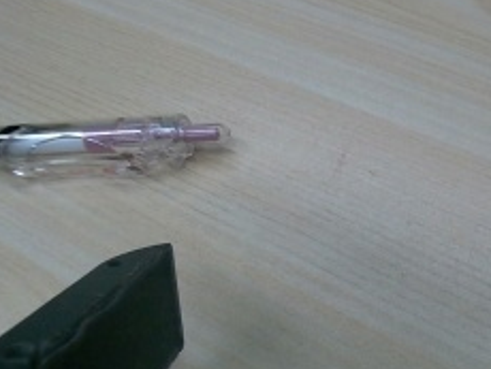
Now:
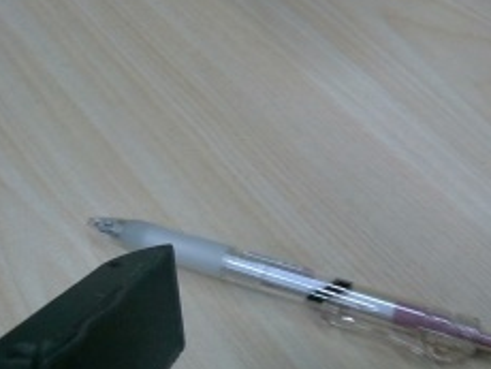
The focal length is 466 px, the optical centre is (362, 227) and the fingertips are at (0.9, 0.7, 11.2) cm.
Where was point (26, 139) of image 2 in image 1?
out of view
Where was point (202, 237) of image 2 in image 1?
out of view
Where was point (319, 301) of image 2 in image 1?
[0, 159]
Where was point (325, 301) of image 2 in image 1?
[5, 156]
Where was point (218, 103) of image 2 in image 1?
out of view
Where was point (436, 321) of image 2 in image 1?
[128, 133]
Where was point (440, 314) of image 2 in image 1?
[134, 124]
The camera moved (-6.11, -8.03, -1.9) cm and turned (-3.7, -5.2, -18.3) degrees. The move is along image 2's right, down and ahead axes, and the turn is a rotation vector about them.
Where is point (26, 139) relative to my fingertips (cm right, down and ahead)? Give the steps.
Same point in image 1: out of view, so can't triangulate
Estimated depth ≈ 18.5 cm
Right of the camera ≈ -13.5 cm
Down from the camera ≈ -3.5 cm
From the fingertips = (right, down, depth) - fingertips = (-13.5, -3.5, 18.5) - (0.9, 0.7, 11.2) = (-14.4, -4.2, 7.3) cm
Between the fingers? no
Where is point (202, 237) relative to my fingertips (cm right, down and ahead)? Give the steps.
Same point in image 1: out of view, so can't triangulate
Estimated depth ≈ 16.1 cm
Right of the camera = (x - centre x) * depth / focal length = (202 - 362) * 16.1 / 466 = -5.5 cm
Down from the camera = (y - centre y) * depth / focal length = (237 - 227) * 16.1 / 466 = 0.3 cm
From the fingertips = (right, down, depth) - fingertips = (-5.5, 0.3, 16.1) - (0.9, 0.7, 11.2) = (-6.4, -0.4, 4.9) cm
Between the fingers? no
